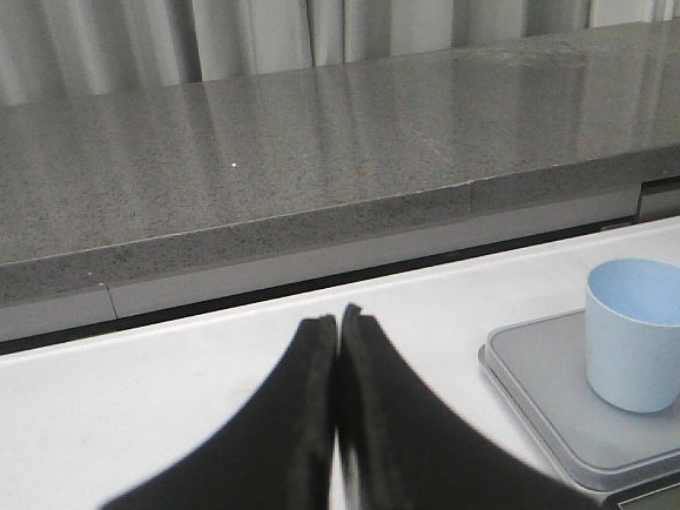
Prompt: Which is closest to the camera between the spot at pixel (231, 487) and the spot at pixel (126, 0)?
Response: spot at pixel (231, 487)

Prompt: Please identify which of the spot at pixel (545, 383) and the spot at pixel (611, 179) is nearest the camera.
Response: spot at pixel (545, 383)

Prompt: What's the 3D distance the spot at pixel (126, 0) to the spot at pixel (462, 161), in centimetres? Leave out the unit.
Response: 71.0

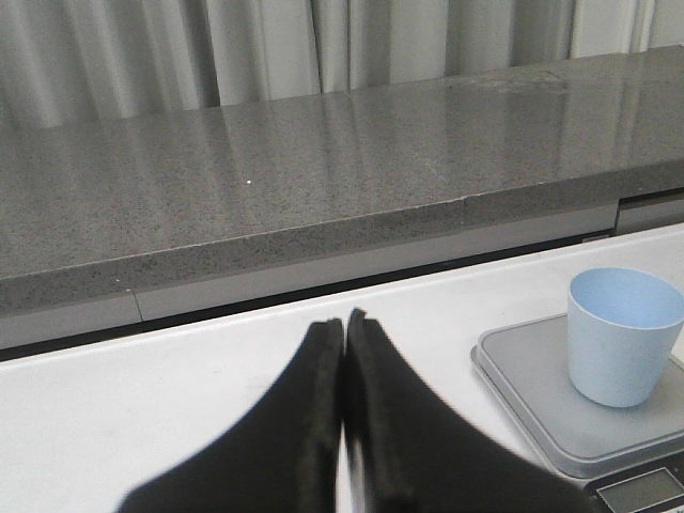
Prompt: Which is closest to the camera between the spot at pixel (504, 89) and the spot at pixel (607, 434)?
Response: spot at pixel (607, 434)

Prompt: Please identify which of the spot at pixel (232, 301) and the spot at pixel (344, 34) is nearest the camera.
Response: spot at pixel (232, 301)

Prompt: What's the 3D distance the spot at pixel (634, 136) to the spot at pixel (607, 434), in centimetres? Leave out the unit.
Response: 49.1

